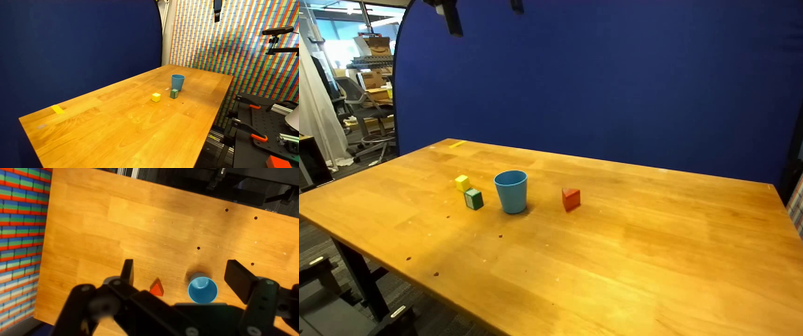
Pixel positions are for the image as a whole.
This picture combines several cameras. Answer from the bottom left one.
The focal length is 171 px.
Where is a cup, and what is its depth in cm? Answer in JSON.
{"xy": [203, 290], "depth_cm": 52.5}
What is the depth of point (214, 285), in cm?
48.7
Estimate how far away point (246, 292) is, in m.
0.128
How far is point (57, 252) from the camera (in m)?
0.623
